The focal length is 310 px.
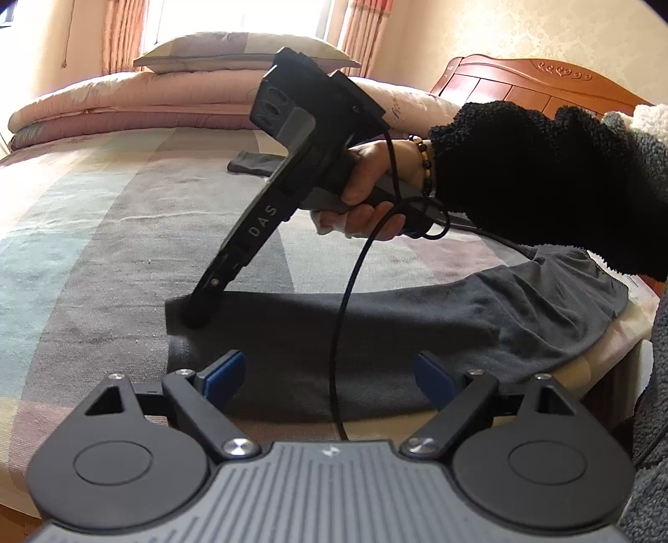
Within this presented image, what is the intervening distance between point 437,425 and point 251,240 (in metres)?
0.14

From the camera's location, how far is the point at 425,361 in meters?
0.14

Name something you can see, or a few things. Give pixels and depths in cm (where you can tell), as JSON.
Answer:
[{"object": "pillow", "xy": [234, 52], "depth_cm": 71.3}, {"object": "black cable", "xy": [337, 334]}, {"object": "black fleece sleeve", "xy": [543, 188]}, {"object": "wooden headboard", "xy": [535, 83], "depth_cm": 100.5}, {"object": "dark grey garment", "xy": [417, 334], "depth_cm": 26.3}, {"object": "bed", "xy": [104, 234], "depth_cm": 29.9}]

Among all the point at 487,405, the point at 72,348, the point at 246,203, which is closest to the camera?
the point at 487,405

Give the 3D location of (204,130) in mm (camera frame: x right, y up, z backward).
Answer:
(-359, 430, -757)

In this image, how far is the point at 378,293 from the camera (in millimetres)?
301

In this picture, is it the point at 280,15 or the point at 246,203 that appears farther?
the point at 280,15

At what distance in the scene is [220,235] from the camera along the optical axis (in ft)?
1.10

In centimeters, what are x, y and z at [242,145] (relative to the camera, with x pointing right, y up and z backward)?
(-21.0, 32.3, -66.7)

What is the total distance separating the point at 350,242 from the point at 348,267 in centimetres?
5.5

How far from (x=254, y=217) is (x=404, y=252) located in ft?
0.87

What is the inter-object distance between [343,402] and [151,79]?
97.5 cm

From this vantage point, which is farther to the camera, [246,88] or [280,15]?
[280,15]

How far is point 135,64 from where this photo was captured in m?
0.59

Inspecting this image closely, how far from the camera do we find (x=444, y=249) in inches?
16.81

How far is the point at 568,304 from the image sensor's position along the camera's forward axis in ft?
1.22

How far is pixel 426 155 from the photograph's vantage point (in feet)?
0.86

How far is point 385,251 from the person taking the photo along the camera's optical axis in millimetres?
384
